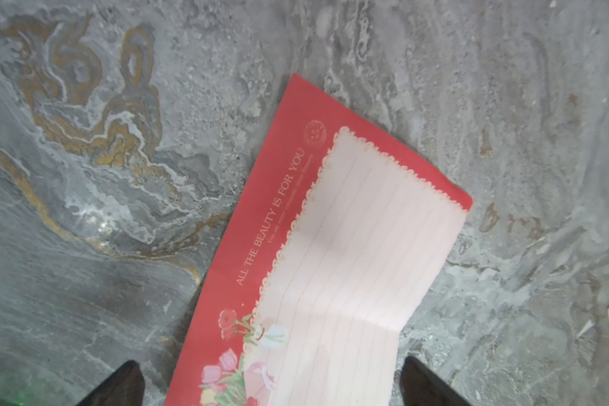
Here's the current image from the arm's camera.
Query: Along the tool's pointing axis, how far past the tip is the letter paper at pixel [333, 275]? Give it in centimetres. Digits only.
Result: 4.6
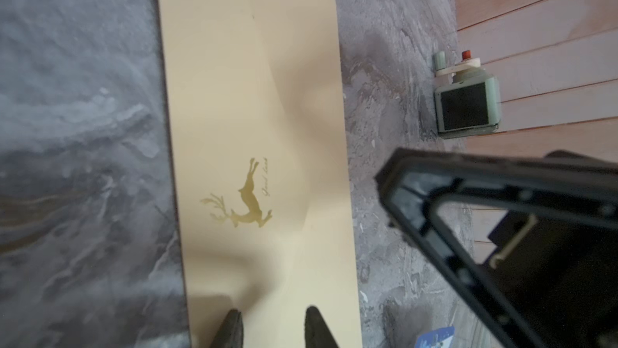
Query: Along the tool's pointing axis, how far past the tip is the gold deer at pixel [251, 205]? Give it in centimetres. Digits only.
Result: 2.5
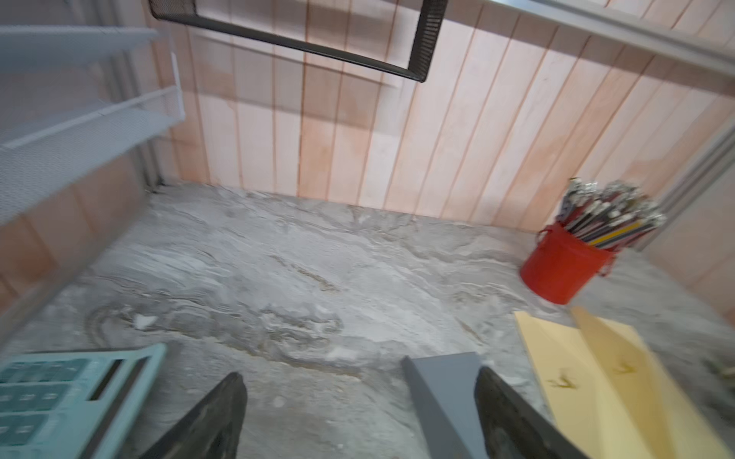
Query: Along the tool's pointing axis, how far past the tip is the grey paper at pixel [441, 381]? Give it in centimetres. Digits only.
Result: 12.1
